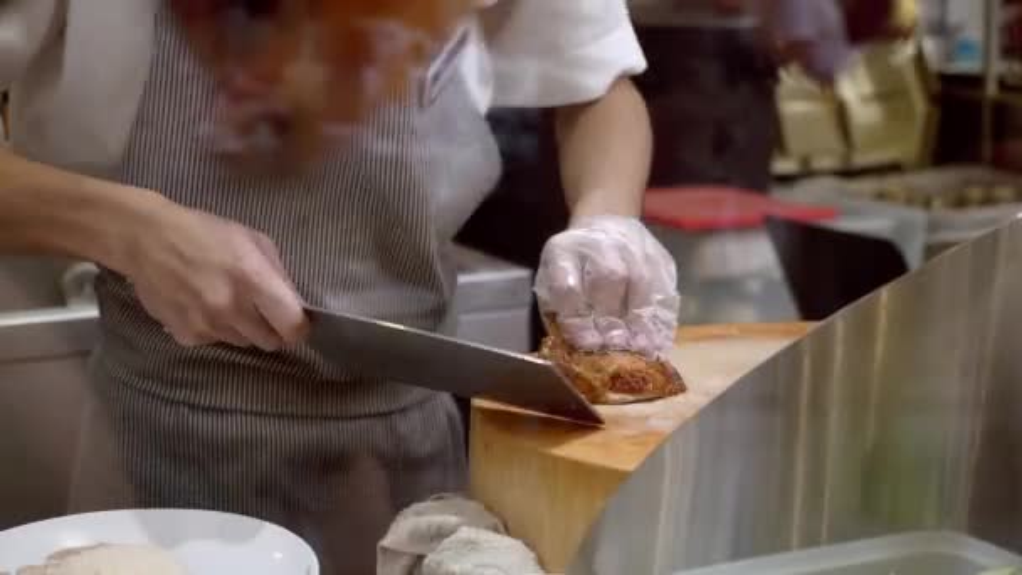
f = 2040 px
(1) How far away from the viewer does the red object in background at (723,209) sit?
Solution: 5.8 ft
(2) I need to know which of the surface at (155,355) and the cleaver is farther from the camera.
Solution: the surface at (155,355)
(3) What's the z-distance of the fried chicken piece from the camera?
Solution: 5.0 ft
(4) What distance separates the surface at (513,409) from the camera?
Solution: 4.8 ft
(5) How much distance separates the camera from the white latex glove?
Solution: 5.1 ft
